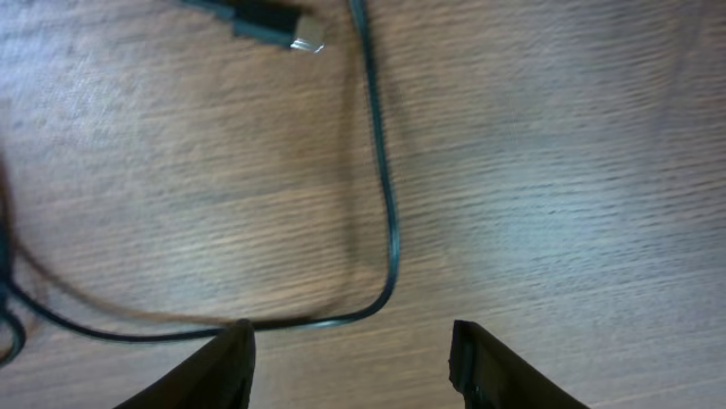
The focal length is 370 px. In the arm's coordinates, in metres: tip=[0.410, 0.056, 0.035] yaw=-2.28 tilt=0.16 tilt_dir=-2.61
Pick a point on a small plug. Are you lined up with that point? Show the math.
Small plug: at (276, 23)
Where the gripper would land: (340, 241)
Offset right in the picture ≈ -0.016 m
Offset up in the picture ≈ 0.073 m
Picture right, in the arm's axes = (cos(yaw), sin(yaw)) = (cos(-2.28), sin(-2.28)) = (-0.651, -0.759)
Picture up, in the arm's axes = (-sin(yaw), cos(yaw)) = (0.759, -0.651)
Move = offset right × picture right + offset up × picture up = -0.016 × (-0.651, -0.759) + 0.073 × (0.759, -0.651) = (0.066, -0.035) m
Target = tip + move = (0.410, 0.056) + (0.066, -0.035) = (0.476, 0.021) m
Distance to move = √(0.066² + (-0.035)²) = 0.075 m
Lined up (within 0.02 m)? 0.075 ≥ 0.02, so no
